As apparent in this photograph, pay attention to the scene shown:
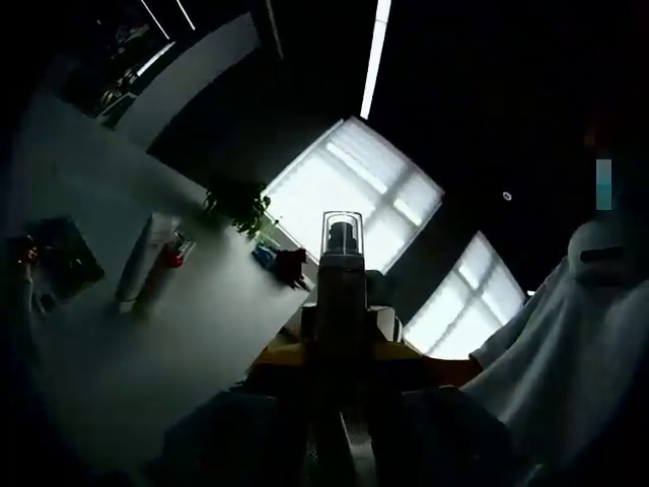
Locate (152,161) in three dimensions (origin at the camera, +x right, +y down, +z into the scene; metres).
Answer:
(-0.966, -0.446, 0.815)

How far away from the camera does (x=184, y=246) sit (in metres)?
0.266

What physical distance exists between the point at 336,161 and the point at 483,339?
3.366 metres

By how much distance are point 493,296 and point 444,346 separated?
1.066 meters

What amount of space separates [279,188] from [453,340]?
3.122m

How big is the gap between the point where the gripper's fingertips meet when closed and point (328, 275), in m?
0.034

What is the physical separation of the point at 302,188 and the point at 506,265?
3.291 meters

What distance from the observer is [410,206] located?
2593mm

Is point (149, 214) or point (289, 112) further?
point (289, 112)

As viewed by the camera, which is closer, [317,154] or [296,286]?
[296,286]

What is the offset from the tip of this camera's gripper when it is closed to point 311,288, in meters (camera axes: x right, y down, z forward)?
(-0.135, 0.315, 1.583)

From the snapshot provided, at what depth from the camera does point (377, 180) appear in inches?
103.30

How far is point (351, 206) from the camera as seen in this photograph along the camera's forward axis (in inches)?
101.94

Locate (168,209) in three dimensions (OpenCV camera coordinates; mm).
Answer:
(-610, -129, 645)

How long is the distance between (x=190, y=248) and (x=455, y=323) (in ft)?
10.129

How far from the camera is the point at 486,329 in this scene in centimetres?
239.5

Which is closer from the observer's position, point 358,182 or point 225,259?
point 225,259

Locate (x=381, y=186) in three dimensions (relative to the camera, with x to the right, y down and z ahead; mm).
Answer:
(676, -729, 2618)

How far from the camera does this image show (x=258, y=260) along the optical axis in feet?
3.822

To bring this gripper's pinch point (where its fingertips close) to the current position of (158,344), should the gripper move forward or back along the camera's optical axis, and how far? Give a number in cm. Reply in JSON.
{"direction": "forward", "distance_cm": 10.7}

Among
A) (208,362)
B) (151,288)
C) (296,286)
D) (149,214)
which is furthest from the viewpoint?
(296,286)

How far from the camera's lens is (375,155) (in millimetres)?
2652

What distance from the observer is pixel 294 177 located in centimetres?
260.2

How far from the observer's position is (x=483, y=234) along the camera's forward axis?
2527mm

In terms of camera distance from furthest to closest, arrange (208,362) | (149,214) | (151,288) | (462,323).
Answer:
(462,323), (149,214), (208,362), (151,288)

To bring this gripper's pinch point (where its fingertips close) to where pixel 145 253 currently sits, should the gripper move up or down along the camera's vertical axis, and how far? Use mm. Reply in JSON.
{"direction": "up", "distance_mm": 38}

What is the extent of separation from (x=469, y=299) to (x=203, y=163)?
13.632 ft
